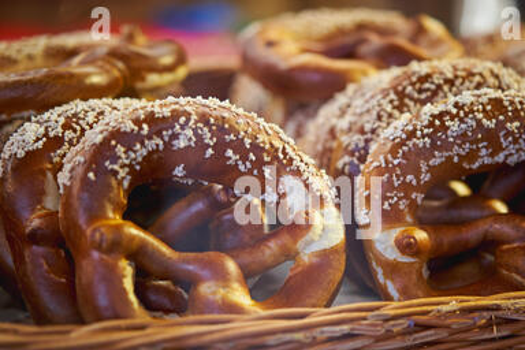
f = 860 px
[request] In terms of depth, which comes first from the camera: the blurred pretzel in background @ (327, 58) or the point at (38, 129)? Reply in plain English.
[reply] Measured from the camera, the closer of the blurred pretzel in background @ (327, 58) and the point at (38, 129) is the point at (38, 129).
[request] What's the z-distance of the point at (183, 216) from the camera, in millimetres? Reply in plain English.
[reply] The distance from the camera to the point at (183, 216) is 367 millimetres.
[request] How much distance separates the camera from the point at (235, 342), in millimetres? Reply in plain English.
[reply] Along the camera's viewing axis, the point at (235, 342) is 310 millimetres out.
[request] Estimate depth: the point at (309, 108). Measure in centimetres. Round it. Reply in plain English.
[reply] Measured from the camera, the point at (309, 108) is 51 centimetres away.
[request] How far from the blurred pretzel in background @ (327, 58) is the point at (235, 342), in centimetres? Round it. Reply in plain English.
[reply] The estimated distance from the blurred pretzel in background @ (327, 58) to the point at (235, 342) is 26 centimetres.
